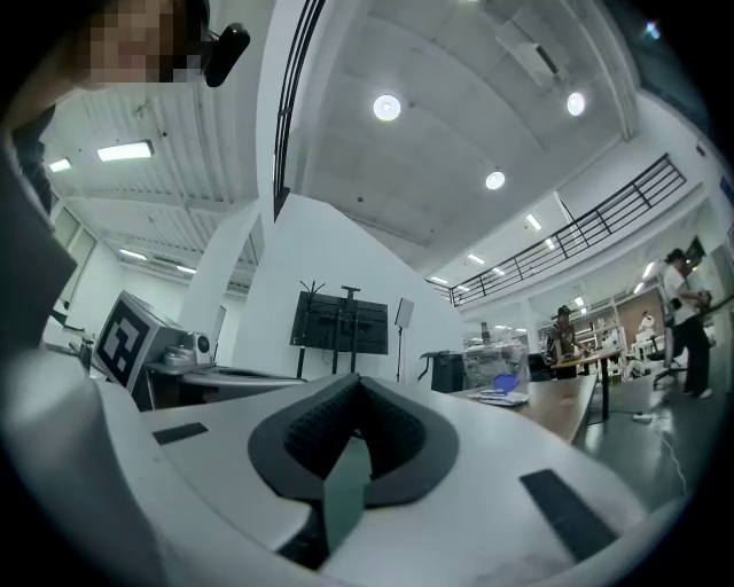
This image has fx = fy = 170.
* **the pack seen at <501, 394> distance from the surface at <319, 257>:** 2.5 m
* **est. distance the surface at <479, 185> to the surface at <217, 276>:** 6.0 m
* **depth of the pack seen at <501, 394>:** 0.5 m
